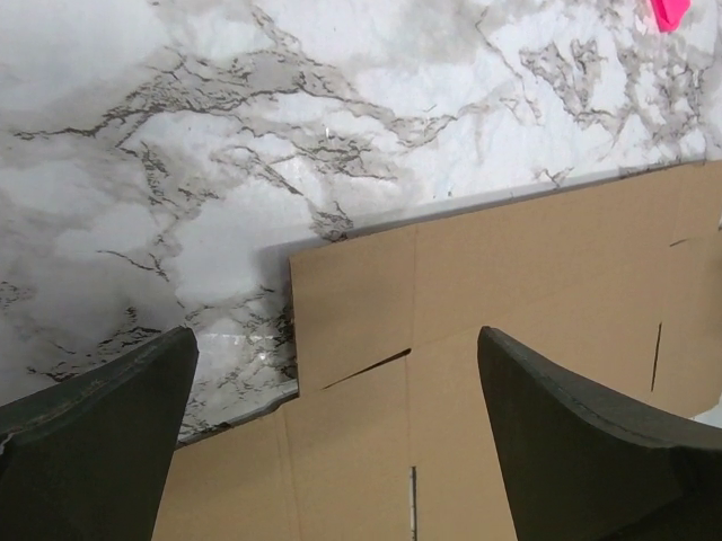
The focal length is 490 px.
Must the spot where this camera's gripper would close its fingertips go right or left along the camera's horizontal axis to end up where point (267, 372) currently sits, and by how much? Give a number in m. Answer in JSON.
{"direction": "left", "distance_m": 0.027}

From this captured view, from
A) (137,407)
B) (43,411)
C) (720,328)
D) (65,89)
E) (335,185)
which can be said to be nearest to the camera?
(43,411)

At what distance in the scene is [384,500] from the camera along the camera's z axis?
23.1cm

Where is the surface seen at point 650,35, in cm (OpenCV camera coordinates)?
(17.3, -14.1, 29.2)

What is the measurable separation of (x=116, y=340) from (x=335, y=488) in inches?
4.55

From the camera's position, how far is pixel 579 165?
273 mm

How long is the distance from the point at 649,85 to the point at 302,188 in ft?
0.823

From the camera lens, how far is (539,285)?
0.266 meters

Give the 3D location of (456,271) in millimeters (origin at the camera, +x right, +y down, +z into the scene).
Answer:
(44, 0, 225)

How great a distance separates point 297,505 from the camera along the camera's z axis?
0.655ft

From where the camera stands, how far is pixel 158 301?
0.153m

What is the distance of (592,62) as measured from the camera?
0.263 m

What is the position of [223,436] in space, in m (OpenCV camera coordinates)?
(-0.049, 0.060, 0.174)

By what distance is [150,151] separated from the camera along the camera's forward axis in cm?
14.4

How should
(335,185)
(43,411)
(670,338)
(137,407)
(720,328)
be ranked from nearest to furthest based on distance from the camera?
(43,411)
(137,407)
(335,185)
(670,338)
(720,328)

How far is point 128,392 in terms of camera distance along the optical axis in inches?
4.09

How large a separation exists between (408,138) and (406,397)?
0.116 metres

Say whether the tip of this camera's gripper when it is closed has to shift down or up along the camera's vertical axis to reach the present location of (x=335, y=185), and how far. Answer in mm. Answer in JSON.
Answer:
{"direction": "up", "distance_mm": 52}

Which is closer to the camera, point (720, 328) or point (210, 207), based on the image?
point (210, 207)

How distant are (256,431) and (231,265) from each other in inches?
2.51

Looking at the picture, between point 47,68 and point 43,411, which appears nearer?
point 43,411

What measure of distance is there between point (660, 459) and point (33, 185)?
14.9 centimetres

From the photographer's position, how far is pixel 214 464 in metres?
0.174

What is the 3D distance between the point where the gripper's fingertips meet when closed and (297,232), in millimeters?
47

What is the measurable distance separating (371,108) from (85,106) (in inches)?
3.83

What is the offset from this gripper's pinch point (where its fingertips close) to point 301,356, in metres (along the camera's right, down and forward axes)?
(-0.015, 0.012, 0.035)

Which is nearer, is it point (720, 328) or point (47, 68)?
point (47, 68)
